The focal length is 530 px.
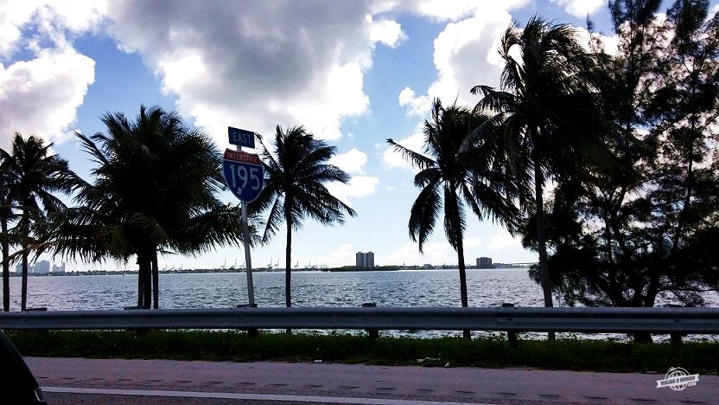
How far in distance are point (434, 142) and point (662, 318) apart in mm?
17270

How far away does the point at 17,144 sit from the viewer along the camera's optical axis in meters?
28.8

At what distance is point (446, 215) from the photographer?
24.0m

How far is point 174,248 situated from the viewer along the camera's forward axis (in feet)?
46.5

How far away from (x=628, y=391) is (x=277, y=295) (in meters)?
64.3

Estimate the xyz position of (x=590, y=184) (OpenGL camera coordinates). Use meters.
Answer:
(10.09, 0.77, -23.02)

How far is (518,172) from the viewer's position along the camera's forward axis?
1873 centimetres

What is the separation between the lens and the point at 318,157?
25172mm

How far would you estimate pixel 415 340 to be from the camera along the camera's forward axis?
7.96 meters

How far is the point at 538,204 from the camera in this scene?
1950 centimetres

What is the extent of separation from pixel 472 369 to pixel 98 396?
425cm

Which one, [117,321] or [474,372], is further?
[117,321]

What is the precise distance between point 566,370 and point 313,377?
3103 millimetres

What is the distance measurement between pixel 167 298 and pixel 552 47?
59.8 m

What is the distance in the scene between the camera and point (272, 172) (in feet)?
80.3

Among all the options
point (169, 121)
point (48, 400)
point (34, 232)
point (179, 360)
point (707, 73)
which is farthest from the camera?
point (707, 73)

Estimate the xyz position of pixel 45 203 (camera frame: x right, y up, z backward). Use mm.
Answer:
(-16926, -70, -28406)

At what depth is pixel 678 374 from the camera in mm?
6043

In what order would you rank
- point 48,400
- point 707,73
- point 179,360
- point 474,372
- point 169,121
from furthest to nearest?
point 707,73
point 169,121
point 179,360
point 474,372
point 48,400

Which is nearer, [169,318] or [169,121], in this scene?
[169,318]

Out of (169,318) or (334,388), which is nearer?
(334,388)

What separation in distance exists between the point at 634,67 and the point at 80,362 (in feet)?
80.4

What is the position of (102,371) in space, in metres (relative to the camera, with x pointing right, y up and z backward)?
(-3.32, -2.18, -6.80)
